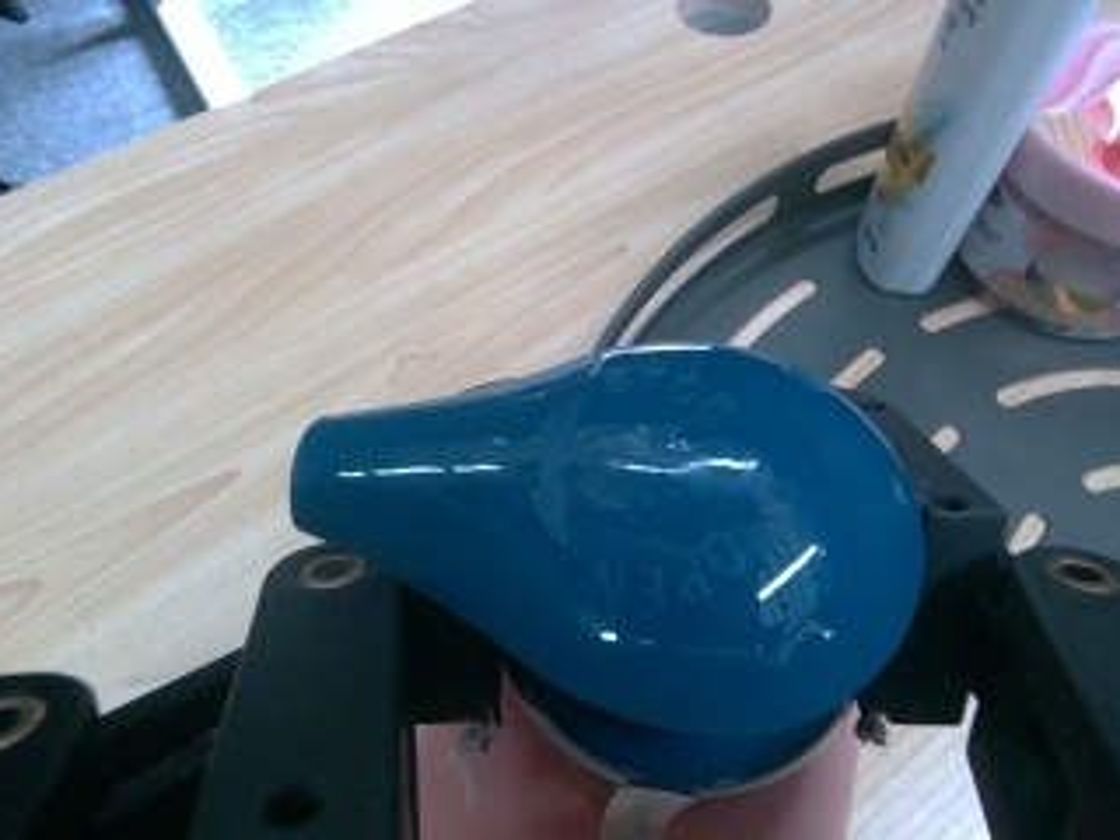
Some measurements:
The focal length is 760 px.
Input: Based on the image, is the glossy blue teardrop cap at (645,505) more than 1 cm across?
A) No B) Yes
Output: B
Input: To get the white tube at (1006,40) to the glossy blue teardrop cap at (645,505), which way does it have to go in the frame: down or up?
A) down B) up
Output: A
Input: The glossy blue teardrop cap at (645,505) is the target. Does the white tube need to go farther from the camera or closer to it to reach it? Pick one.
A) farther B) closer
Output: B
